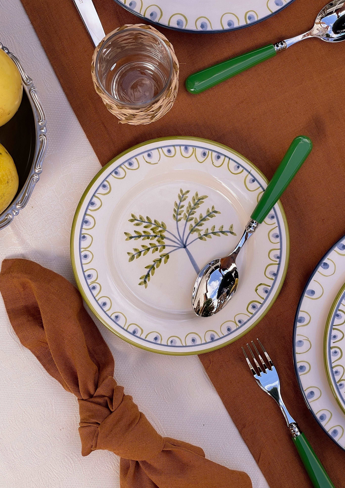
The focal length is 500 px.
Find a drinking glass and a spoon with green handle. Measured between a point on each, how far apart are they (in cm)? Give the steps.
Drinking glass: at (133, 68), depth ≈ 48.4 cm
Spoon with green handle: at (226, 267), depth ≈ 50.1 cm
Offset in the image plane ≈ 21.5 cm
Depth offset = 50.1 - 48.4 = 1.7 cm
Straight-line distance = √(offset in the image plane² + depth offset²) = √(21.5² + 1.7²) = 21.6 cm
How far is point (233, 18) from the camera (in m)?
0.47
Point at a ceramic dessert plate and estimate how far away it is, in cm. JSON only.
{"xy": [174, 244], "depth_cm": 51.0}
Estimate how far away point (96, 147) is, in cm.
51.1
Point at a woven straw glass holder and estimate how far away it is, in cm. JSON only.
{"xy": [151, 109], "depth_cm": 43.8}
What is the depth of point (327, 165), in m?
0.51
